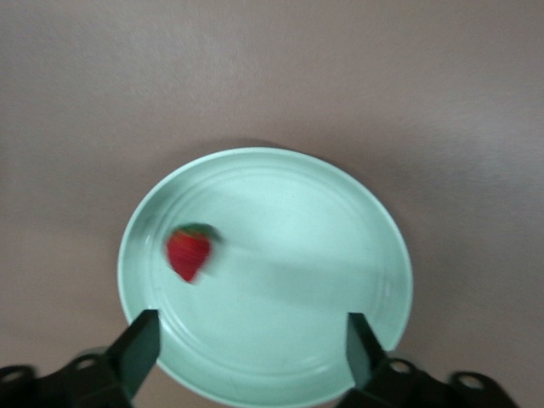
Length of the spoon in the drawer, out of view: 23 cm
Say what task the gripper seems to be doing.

It seems to be either picking up a strawberry from a plate or having just placed it there.

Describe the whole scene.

A pale mint-green round plate sits on a plain brownish-grey surface, with a single red strawberry on it. Two black gripper fingers reach in from the bottom corners of the view. The image is slightly blurry.

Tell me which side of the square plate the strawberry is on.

The plate is round rather than square, and the strawberry is on its left side.

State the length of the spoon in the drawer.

The spoon in the drawer is 23 cm long.

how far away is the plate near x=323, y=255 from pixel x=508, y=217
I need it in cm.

Approx. 12.8 cm.

